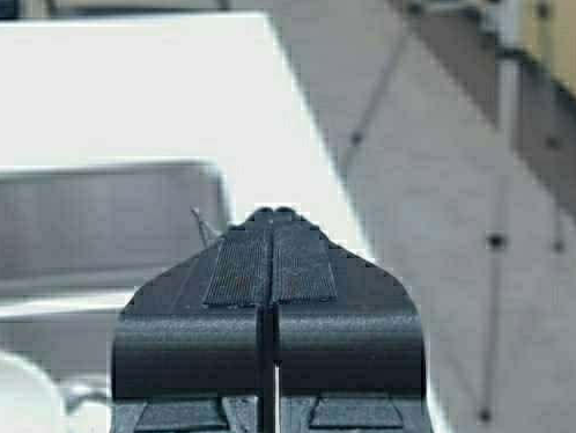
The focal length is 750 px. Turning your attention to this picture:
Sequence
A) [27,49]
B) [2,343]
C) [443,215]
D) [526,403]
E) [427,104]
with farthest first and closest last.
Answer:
[427,104] > [443,215] > [526,403] > [27,49] > [2,343]

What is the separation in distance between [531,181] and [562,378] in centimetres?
73.7

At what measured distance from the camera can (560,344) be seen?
163.1cm

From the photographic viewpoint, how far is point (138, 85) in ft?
3.293

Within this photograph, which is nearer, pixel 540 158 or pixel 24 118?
pixel 24 118

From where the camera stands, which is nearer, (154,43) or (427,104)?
(154,43)

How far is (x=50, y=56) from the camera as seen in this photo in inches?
42.78

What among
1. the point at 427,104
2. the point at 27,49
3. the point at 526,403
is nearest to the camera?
the point at 27,49

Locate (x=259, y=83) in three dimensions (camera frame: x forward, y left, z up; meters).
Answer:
(0.989, 0.038, 0.177)

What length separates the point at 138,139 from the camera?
88.1cm

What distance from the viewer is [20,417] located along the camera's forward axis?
51.6 centimetres

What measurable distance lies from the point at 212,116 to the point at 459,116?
5.590ft

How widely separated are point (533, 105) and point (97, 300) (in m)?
2.082

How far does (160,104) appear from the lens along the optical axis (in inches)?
37.54

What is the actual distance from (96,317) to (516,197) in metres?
1.557

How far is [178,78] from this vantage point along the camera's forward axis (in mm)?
1014

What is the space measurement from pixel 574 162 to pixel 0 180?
183.6 cm

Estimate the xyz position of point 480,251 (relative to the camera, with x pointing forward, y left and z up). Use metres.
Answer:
(1.887, -0.490, -0.090)

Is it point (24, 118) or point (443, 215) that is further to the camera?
point (443, 215)

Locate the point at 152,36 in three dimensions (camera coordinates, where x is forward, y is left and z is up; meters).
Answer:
(1.137, 0.209, 0.277)

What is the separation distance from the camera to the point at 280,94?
964mm

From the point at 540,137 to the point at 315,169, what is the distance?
69.12 inches

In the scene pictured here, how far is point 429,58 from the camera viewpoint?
9.458 ft
